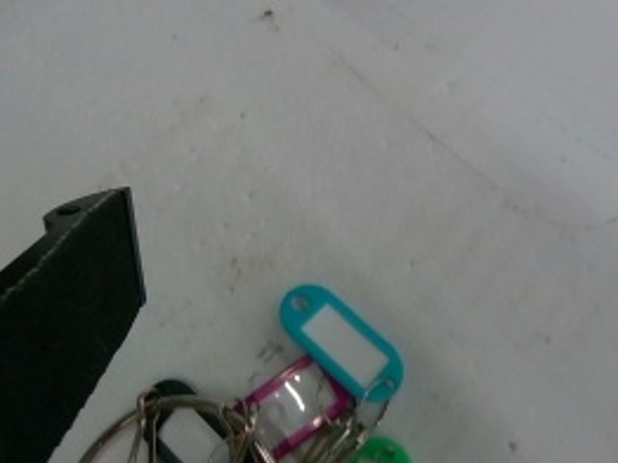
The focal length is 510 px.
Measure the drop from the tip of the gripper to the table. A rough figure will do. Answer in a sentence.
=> The tips are 0.08 metres up.
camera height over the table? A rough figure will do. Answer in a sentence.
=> The camera is at 0.18 metres.
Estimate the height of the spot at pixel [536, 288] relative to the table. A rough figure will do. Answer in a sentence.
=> It's 0.00 metres up.
